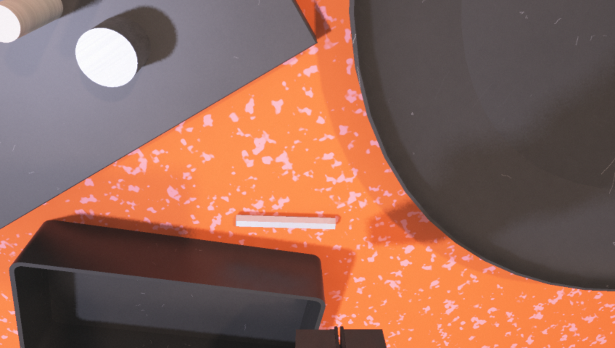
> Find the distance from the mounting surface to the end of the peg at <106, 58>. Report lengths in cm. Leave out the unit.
1.6
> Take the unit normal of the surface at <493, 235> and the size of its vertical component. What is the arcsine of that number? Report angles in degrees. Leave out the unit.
58
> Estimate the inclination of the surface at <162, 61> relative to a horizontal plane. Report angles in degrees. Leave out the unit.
0
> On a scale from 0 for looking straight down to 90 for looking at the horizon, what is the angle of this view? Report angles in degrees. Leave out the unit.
30
